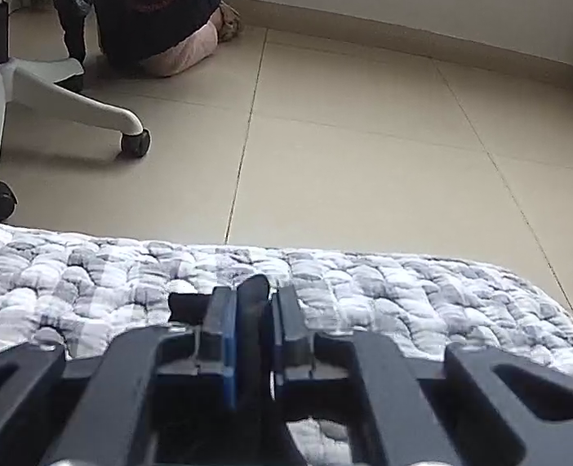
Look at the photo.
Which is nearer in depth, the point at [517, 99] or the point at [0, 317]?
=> point at [0, 317]
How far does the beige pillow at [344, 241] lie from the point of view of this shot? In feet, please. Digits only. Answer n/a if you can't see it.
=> n/a
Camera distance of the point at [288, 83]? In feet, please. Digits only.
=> 5.0
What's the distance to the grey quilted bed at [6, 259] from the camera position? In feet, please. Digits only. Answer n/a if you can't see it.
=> 0.8
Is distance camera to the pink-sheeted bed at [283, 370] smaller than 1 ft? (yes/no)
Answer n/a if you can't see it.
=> n/a
